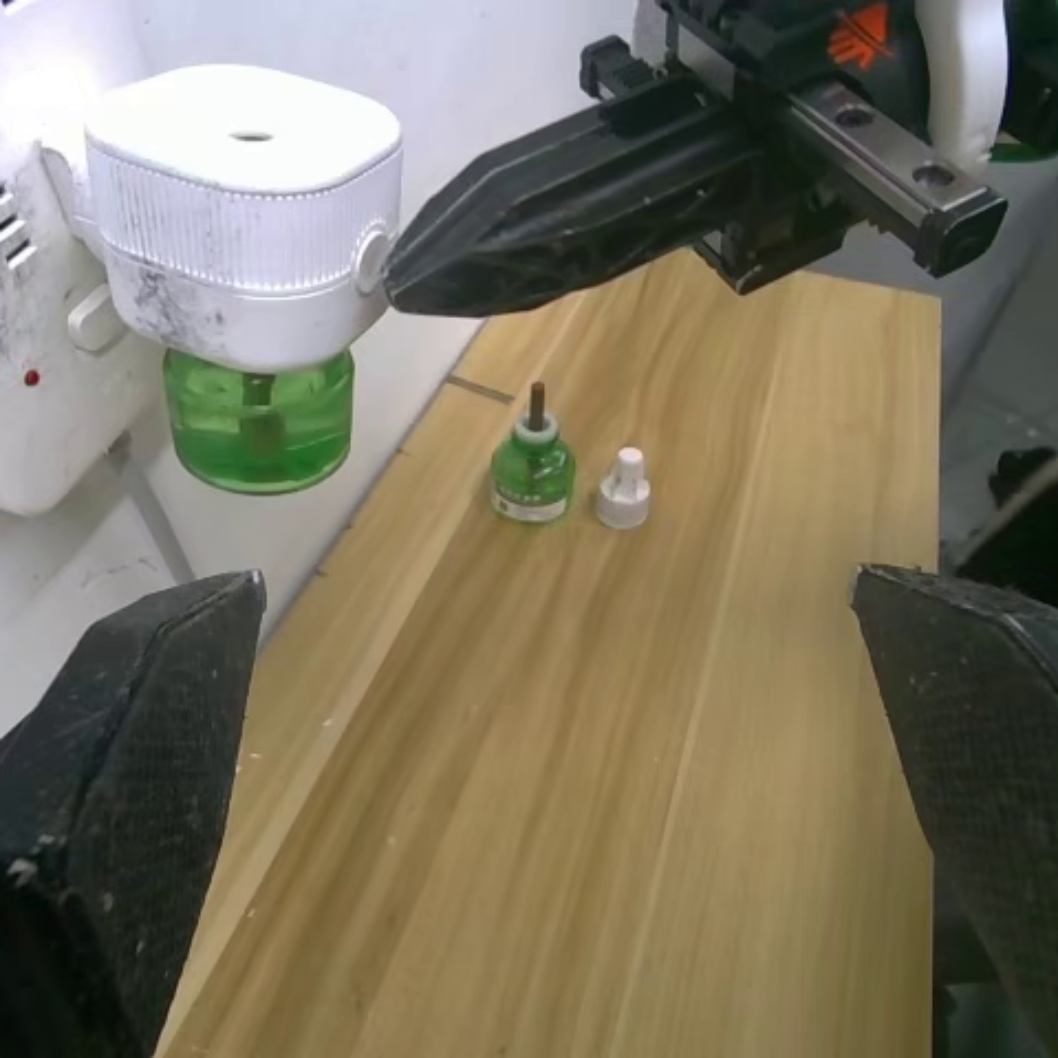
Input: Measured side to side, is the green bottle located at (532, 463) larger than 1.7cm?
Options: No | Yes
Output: Yes
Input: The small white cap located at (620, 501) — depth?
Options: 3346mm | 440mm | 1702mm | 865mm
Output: 440mm
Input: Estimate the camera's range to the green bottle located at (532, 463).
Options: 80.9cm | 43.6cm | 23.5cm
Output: 43.6cm
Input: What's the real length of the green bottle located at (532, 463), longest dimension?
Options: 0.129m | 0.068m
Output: 0.068m
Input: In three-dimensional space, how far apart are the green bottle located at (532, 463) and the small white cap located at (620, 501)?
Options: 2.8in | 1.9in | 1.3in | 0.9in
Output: 1.9in
